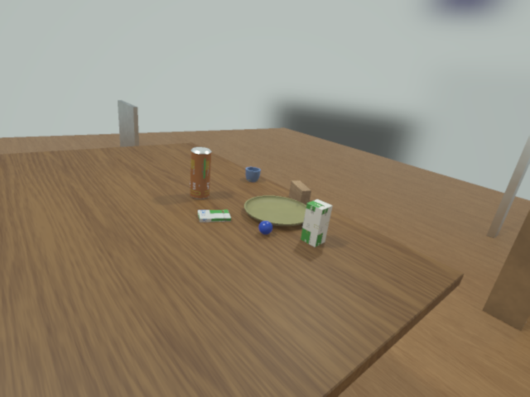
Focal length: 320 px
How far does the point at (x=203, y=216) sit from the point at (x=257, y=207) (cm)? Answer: Approximately 16 cm
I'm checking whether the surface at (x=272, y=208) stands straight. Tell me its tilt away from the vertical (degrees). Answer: Approximately 90°
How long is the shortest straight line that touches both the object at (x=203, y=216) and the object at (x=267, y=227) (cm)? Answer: Approximately 8 cm
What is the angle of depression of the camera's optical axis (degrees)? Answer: Approximately 22°
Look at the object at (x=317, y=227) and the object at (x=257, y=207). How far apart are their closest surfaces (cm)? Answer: Approximately 3 cm
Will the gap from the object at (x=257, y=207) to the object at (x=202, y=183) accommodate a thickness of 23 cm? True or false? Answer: False
